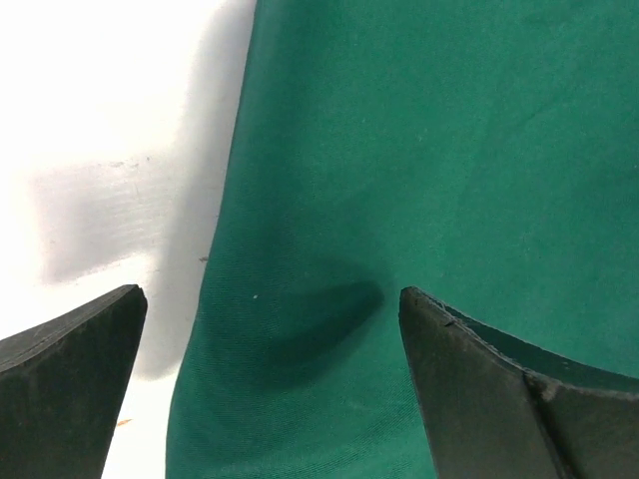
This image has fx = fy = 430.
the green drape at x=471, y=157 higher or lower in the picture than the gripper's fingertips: Higher.
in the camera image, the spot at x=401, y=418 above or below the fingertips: Below.
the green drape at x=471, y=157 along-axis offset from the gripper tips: 3.5 in.
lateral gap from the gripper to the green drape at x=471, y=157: 3.8 in right.
